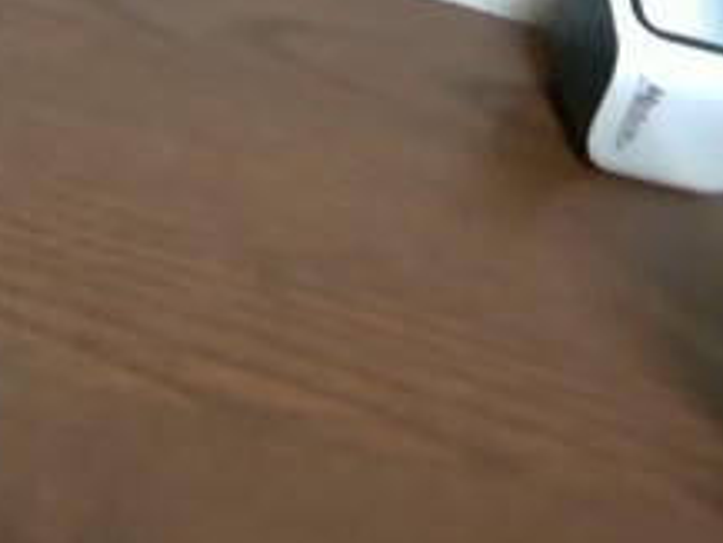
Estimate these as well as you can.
Quick one: depth of the point at [491, 494]?
Options: 61.4 cm | 18.8 cm | 33.9 cm

33.9 cm

Estimate the real-world distance between the point at [121, 324] and the point at [691, 151].
Options: 13.6 cm | 29.7 cm

29.7 cm

distance camera the point at [291, 218]
Options: 19.0 cm | 40.6 cm | 27.8 cm

40.6 cm

For this image, determine the depth of the point at [121, 324].
Options: 33.0 cm | 49.6 cm | 74.6 cm | 22.0 cm

33.0 cm

